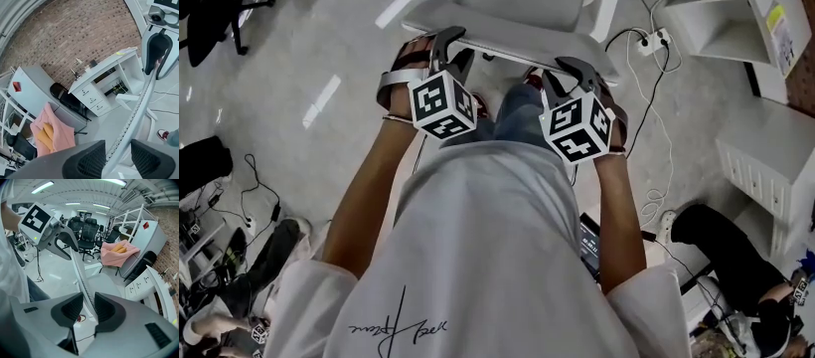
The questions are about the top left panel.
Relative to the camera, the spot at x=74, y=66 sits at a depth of 153 cm.
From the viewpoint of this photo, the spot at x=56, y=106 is 116 cm away.
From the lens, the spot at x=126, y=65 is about 140 cm away.
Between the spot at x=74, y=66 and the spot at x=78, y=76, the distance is 27 cm.
